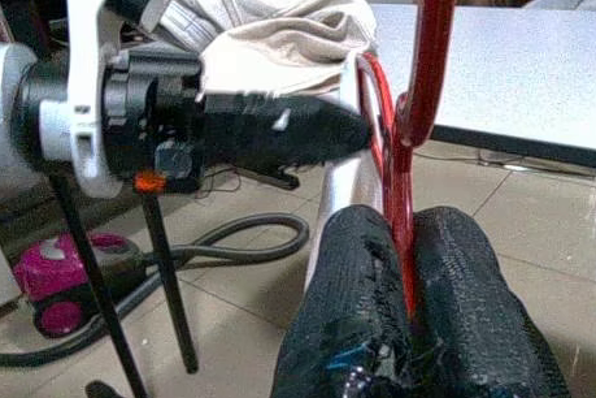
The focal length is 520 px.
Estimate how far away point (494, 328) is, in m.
0.06
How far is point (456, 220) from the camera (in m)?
0.09
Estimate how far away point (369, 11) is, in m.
0.75
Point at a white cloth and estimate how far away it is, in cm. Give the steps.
Position in the image: (278, 38)
Opposite edges: (176, 44), (374, 32)
Span in the image = √((374 − 176)² + (44 − 32)²) = 198 px
Real span ≈ 29.7 cm
Distance from the camera = focal length × real span / span in the image = 520 × 29.7 / 198 = 78.0 cm
